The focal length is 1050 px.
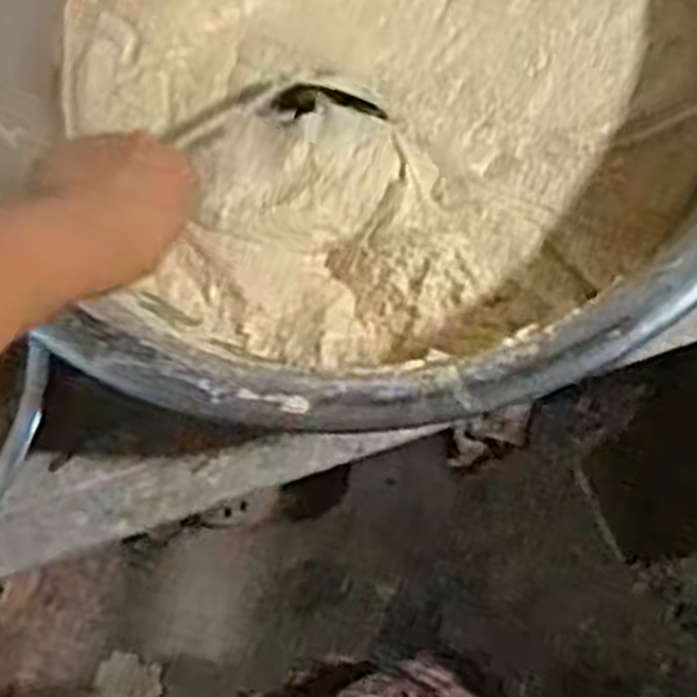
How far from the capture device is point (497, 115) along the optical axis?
0.736 meters

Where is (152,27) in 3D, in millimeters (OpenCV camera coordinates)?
(-143, -239, 800)

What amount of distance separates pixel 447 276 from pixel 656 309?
0.602 ft

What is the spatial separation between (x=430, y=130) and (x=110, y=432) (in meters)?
0.310

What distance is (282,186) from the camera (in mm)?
733

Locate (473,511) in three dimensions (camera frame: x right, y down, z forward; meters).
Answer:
(0.161, 0.208, 1.353)

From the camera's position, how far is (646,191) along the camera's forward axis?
705 millimetres

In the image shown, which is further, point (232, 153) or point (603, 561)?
point (603, 561)

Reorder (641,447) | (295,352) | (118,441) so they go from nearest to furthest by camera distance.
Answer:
(295,352) → (118,441) → (641,447)

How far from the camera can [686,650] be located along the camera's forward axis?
125.0 cm

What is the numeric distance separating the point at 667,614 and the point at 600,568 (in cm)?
9.8

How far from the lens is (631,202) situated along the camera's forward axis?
27.76 inches

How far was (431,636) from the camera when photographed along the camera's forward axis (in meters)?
1.348

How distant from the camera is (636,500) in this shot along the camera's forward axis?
1.290 m

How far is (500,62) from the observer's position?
74.2cm

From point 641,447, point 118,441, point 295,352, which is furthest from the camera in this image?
point 641,447

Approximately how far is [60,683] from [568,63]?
40.83 inches

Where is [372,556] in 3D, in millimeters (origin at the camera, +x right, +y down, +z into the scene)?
(34, 263, 1367)

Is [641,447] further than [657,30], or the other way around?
[641,447]

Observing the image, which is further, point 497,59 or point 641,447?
point 641,447

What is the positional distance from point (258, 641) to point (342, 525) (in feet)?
0.577

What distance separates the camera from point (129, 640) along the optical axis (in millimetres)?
1399

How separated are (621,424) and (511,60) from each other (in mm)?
684
